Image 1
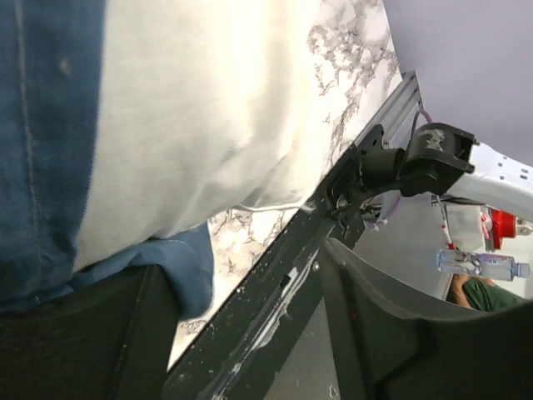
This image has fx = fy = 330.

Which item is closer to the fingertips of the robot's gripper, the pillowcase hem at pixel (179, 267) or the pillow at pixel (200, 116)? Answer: The pillowcase hem.
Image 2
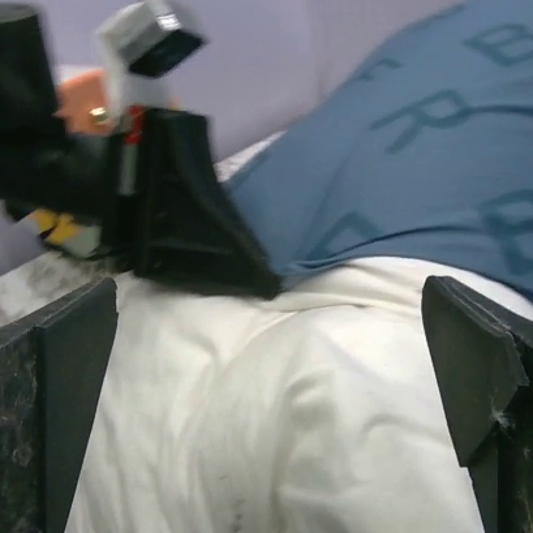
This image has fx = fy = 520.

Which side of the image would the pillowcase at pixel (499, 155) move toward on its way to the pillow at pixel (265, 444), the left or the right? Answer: Left.
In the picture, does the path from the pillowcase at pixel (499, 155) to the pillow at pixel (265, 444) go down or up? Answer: Down.
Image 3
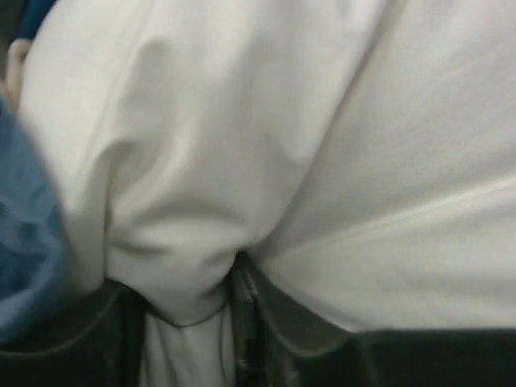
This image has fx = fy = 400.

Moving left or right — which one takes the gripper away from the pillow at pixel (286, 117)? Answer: Left.
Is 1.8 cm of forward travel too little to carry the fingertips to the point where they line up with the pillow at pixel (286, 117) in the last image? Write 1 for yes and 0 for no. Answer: 0
